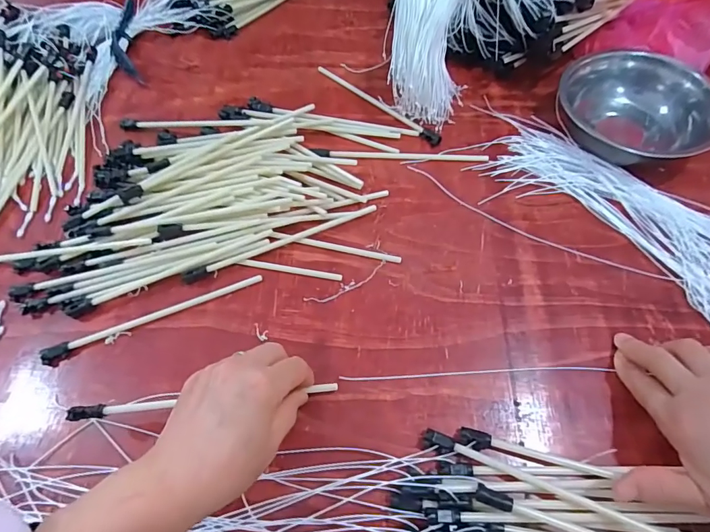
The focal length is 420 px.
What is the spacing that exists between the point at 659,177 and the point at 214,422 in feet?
1.64

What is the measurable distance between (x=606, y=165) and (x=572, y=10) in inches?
7.44

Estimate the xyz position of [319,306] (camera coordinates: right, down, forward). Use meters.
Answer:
(-0.033, 0.037, 0.394)

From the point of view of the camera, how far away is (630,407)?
1.095 feet

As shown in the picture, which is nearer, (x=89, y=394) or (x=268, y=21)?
(x=89, y=394)

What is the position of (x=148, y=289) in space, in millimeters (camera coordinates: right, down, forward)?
(-199, 23, 407)

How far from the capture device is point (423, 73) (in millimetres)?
444

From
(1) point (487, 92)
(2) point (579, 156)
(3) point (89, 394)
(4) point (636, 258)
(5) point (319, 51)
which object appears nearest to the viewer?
(3) point (89, 394)

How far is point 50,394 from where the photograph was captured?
1.195ft

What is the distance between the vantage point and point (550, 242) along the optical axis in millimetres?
418

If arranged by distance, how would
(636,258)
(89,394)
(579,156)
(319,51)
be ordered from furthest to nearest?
(319,51) > (579,156) > (636,258) > (89,394)

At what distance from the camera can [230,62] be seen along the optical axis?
58.2 centimetres

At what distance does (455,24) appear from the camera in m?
0.52

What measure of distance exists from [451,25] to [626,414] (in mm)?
466

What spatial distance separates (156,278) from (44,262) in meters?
0.12

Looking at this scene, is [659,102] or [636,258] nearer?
[636,258]

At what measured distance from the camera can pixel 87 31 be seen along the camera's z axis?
0.58m

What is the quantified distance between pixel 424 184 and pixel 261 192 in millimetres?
174

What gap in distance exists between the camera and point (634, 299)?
1.271 feet

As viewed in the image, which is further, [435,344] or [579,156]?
[579,156]

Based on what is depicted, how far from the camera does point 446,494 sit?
29.6 centimetres

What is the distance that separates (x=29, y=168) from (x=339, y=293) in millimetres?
393

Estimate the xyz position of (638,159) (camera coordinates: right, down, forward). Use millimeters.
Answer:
(298, -112, 445)
